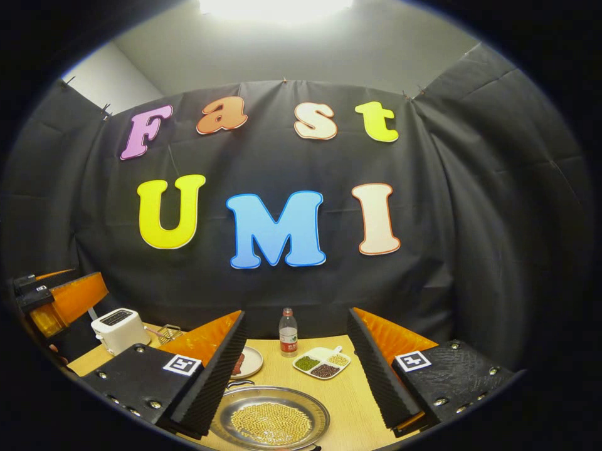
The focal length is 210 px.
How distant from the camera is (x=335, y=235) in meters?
0.706

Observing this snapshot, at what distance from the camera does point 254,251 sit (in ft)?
2.231

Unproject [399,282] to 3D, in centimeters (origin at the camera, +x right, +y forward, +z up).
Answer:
(39.4, 69.7, -25.2)

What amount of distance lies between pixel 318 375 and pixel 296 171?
78.0 centimetres

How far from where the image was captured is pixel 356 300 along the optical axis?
0.695 metres

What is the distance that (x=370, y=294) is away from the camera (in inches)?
27.41

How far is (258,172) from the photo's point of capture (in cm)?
69.4

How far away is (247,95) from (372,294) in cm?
112.2

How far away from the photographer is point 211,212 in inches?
26.21

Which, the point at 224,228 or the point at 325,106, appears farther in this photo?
the point at 325,106

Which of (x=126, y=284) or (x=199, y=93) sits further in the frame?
(x=199, y=93)

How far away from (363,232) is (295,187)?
0.311 m

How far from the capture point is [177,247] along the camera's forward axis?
25.03 inches

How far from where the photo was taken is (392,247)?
0.710 meters

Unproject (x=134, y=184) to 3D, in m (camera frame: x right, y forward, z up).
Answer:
(-0.701, 0.613, 0.205)

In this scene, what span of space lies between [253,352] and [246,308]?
0.641 feet
